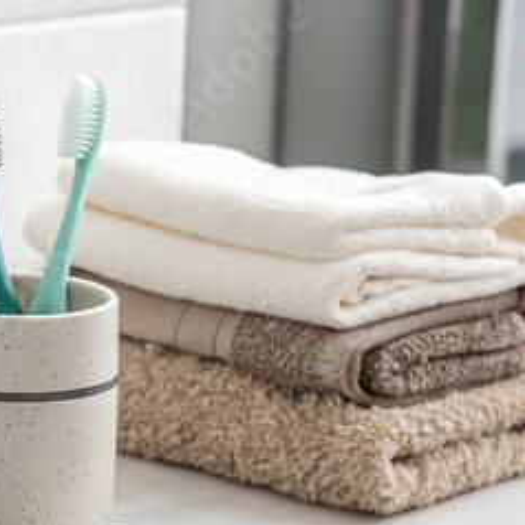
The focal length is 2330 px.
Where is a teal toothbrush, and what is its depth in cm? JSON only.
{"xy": [84, 157], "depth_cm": 79.6}
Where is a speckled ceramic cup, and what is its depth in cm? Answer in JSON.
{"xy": [7, 435], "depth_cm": 78.1}
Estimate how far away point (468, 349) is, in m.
0.942
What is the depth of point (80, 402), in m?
0.784
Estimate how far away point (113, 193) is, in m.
0.979
